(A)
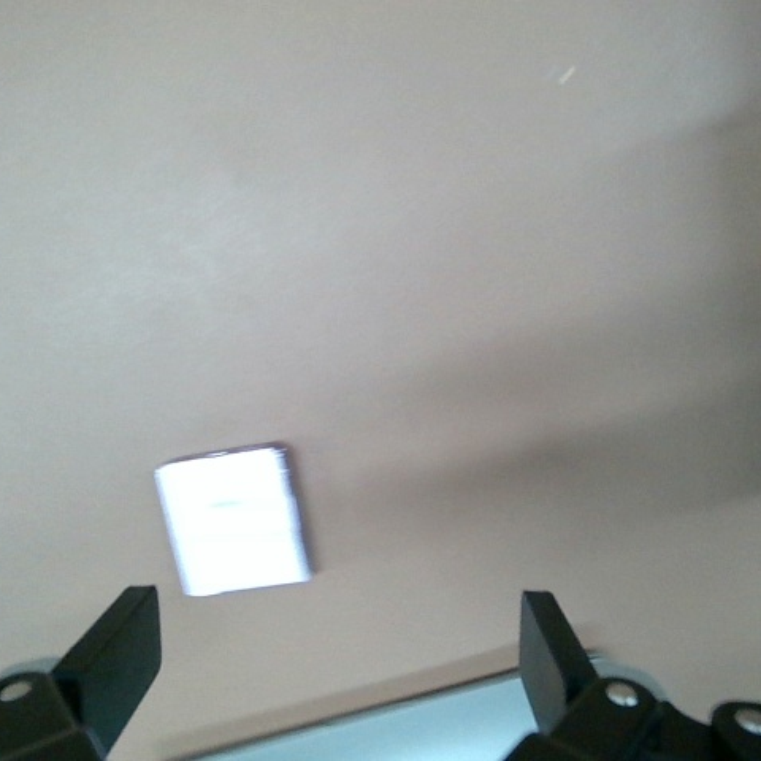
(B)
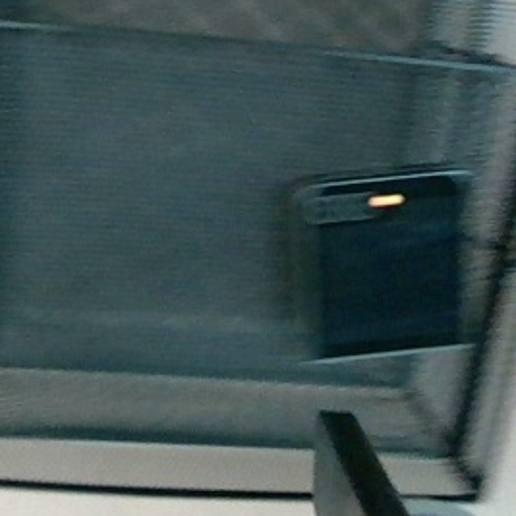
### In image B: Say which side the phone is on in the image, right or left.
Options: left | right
right

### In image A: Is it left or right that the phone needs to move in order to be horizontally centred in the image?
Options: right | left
right

